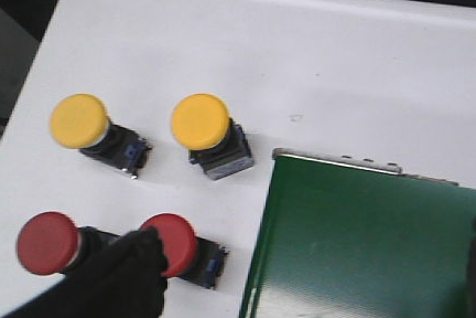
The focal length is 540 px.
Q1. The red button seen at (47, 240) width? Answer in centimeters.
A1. 3.8 centimeters

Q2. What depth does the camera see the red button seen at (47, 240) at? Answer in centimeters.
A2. 32.2 centimeters

